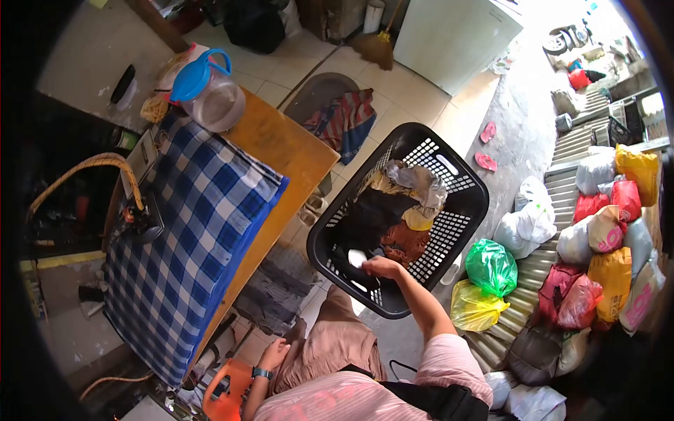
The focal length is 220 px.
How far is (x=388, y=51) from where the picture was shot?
1.143 metres

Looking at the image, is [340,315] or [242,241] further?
[340,315]

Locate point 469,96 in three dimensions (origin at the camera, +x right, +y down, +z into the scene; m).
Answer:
(0.959, -0.831, 1.339)

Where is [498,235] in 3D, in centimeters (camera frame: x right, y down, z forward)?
(100.5, 21.1, 116.4)

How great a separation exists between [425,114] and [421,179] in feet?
2.342

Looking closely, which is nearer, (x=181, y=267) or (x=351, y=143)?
(x=181, y=267)

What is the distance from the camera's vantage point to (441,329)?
0.352m

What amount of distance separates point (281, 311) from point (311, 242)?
2.691 feet

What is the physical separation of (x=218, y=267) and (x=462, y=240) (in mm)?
707

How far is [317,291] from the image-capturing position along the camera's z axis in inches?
46.30

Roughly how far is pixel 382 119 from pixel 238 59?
1.110 meters

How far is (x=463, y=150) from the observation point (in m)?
1.253

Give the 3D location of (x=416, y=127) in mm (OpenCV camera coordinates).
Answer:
(207, -224, 587)

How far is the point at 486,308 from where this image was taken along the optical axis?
943 millimetres

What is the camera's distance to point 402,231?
78.8cm

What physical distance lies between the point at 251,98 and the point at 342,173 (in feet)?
2.514

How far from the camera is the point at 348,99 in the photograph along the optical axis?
1215 mm

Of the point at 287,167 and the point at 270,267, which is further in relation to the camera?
the point at 270,267

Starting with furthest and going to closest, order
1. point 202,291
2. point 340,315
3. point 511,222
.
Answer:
point 511,222, point 340,315, point 202,291

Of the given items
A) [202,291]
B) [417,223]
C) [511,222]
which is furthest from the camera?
[511,222]

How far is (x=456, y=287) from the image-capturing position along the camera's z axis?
1.188 metres

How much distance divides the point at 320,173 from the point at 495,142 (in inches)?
56.67

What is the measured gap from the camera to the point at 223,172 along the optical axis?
45.5 cm
